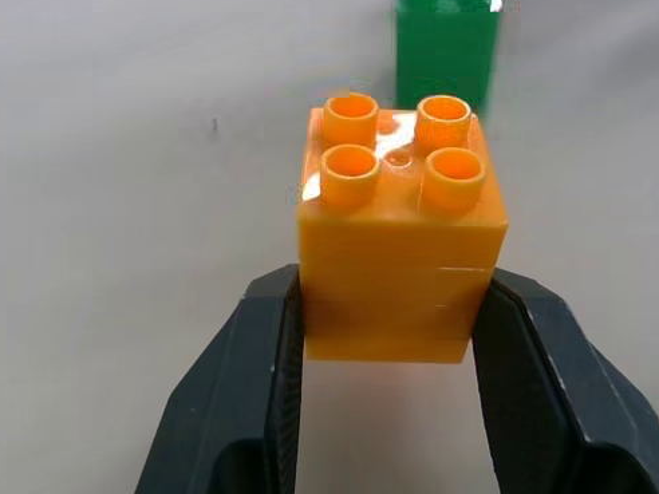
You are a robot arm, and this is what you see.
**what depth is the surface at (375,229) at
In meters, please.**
Estimated at 0.082 meters.

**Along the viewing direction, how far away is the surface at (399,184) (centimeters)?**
I'd estimate 8.8 centimeters.

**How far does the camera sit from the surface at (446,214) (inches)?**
Depth: 3.2 inches.

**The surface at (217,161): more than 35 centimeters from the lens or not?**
no

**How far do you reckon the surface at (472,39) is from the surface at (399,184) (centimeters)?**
Estimated: 10.2 centimeters.

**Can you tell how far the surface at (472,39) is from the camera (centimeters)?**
Estimated at 16.6 centimeters.

